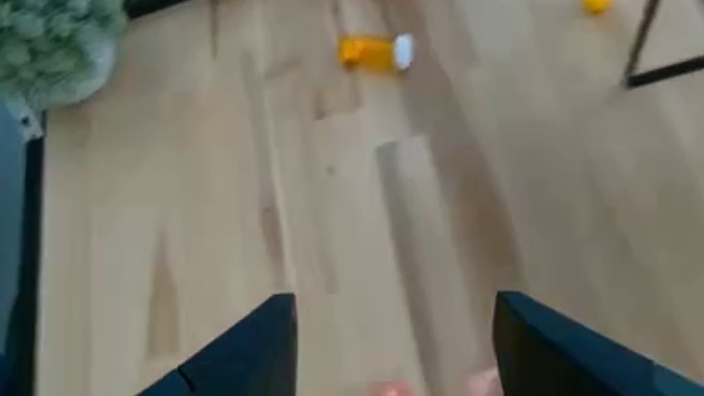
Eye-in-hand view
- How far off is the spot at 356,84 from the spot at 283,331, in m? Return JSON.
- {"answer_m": 0.440}
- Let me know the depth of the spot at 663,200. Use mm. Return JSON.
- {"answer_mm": 414}
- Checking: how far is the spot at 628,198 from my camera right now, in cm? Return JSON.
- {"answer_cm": 42.0}
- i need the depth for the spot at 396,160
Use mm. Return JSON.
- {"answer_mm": 475}
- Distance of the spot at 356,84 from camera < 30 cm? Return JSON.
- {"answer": false}
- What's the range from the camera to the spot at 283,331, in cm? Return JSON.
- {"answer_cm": 8.7}
